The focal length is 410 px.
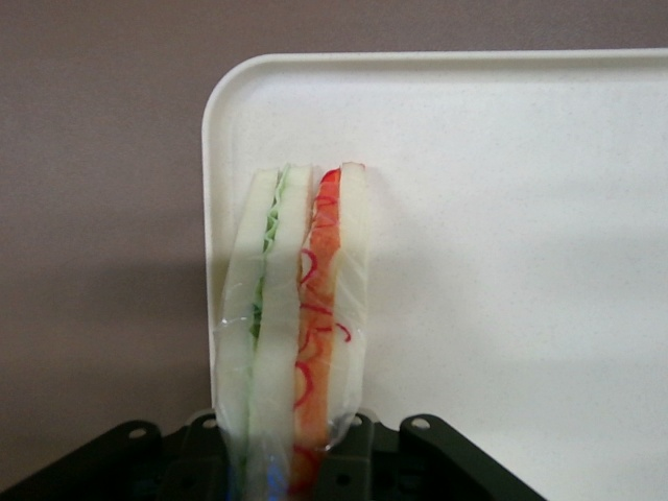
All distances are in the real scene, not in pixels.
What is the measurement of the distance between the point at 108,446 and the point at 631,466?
0.782 feet

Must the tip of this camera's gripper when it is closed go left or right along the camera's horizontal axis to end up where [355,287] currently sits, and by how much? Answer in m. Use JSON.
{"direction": "right", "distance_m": 0.018}

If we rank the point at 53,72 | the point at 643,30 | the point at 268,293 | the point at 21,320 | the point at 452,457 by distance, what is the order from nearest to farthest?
the point at 452,457 < the point at 268,293 < the point at 643,30 < the point at 53,72 < the point at 21,320

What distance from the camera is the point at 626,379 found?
0.199 meters

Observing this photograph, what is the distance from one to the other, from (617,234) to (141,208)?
0.772 ft

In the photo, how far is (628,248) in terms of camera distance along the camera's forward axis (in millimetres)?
190

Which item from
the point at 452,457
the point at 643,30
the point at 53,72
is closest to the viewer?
the point at 452,457

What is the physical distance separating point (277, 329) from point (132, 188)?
0.458 feet

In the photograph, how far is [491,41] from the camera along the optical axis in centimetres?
18.5

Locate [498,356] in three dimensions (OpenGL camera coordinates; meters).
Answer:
(0.081, -0.050, -0.202)

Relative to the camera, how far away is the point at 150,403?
224mm

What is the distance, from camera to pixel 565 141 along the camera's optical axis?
0.186 m

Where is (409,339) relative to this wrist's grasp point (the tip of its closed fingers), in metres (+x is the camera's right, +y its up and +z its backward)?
(0.049, 0.010, -0.041)

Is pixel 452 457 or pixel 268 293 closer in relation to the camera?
pixel 452 457

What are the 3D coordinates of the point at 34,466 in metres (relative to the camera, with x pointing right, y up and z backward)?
(-0.176, -0.122, -0.235)

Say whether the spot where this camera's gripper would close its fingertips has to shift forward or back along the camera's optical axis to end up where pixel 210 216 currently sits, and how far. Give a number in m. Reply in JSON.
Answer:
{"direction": "forward", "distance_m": 0.034}

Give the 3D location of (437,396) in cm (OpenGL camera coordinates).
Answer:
(5.2, -7.2, -20.7)

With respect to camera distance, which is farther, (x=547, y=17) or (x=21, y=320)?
(x=21, y=320)

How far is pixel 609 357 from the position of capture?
0.198 metres

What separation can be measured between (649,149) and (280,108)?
0.564 ft

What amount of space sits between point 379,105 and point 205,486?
0.547 feet

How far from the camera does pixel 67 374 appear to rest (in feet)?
0.741

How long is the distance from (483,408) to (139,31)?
0.838 feet

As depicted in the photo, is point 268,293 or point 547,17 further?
point 547,17

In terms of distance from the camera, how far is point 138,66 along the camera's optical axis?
0.200 meters

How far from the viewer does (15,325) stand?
224 mm

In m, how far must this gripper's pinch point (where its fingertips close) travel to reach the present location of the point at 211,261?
0.079
